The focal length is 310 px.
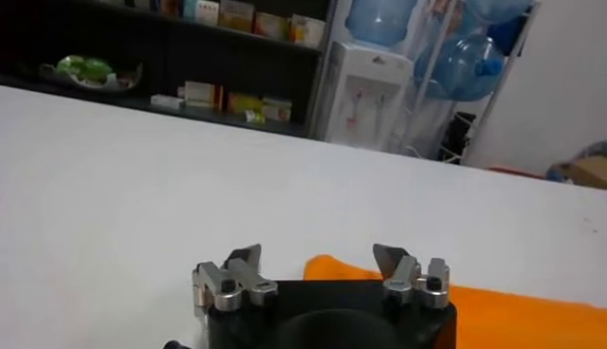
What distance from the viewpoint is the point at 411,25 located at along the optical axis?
155.8cm

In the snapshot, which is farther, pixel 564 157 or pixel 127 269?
pixel 564 157

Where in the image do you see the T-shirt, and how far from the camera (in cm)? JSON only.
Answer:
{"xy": [494, 309], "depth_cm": 23.6}

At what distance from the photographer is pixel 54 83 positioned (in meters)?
1.351

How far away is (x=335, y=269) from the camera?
0.237 meters

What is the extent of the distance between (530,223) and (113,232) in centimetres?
44.7

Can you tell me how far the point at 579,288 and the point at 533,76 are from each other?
6.295ft

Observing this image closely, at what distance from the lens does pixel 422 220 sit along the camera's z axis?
336 millimetres

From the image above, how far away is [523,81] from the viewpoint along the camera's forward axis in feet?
5.764

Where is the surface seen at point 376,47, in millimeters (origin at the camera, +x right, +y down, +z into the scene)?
(298, -553, 1327)

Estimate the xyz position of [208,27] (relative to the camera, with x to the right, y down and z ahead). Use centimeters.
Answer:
(-40.6, -62.0, 127.8)

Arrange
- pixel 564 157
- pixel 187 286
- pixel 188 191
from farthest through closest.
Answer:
pixel 564 157, pixel 188 191, pixel 187 286

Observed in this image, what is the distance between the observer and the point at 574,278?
0.297m

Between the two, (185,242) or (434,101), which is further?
(434,101)

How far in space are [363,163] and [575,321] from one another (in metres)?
0.273

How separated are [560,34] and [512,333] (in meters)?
2.078

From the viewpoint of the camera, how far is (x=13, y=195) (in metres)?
0.244

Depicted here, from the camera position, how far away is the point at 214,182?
1.051 ft
